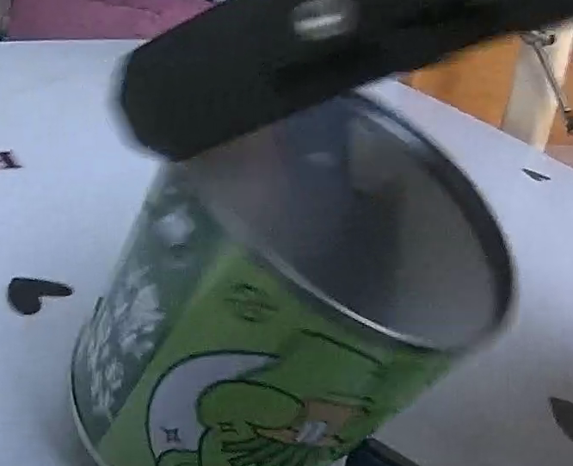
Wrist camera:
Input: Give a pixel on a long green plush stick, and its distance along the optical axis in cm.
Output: Not found
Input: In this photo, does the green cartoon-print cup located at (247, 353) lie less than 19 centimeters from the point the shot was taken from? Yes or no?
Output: Yes
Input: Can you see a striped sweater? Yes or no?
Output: No
